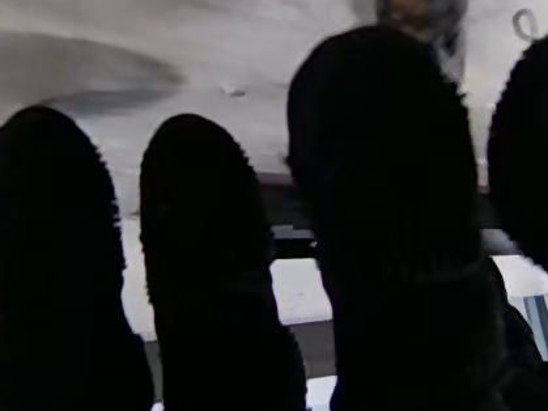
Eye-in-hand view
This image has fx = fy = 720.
(1) Estimate the distance from the camera to the surface at (11, 46).
Solution: 8.4 cm.
(2) Given the surface at (177, 104) and the surface at (7, 8), return the one farther from the camera.
Solution: The surface at (177, 104).
(3) What's the distance from my viewpoint to the surface at (59, 87)?
Solution: 9.7 cm.
